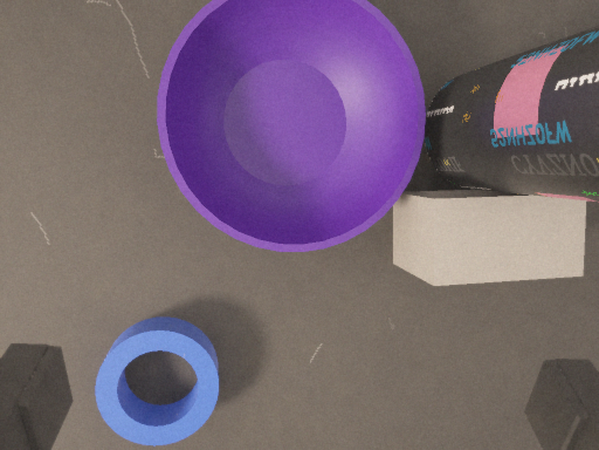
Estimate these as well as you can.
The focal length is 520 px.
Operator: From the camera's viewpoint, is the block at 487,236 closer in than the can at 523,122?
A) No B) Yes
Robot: A)
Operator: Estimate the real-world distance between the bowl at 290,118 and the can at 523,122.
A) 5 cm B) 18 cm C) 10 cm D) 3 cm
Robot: C)
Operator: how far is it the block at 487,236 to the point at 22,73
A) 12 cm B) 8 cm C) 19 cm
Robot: C)
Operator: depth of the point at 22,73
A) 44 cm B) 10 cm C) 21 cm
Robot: C)
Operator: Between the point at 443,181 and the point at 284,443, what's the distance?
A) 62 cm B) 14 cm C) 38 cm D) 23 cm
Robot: B)
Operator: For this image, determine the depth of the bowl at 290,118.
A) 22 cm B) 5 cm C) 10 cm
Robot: A)
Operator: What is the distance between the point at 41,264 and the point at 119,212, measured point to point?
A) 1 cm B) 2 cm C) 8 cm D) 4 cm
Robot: D)
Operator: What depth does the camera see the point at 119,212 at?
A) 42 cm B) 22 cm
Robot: B)
